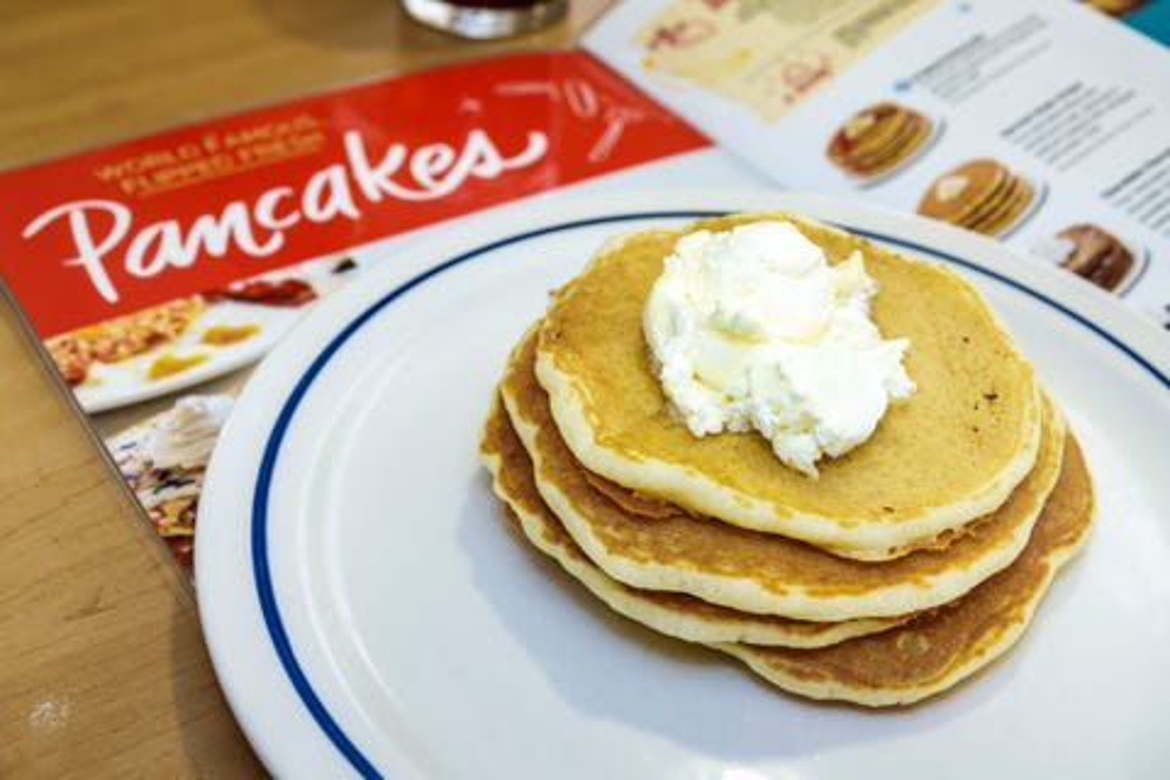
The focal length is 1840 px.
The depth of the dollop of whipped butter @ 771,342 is 42 centimetres.
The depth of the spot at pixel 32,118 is 60 centimetres.
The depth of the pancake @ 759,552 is 40 centimetres.
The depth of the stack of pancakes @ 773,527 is 40 centimetres.
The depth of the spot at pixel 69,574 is 44 centimetres.
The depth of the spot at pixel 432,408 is 47 centimetres.
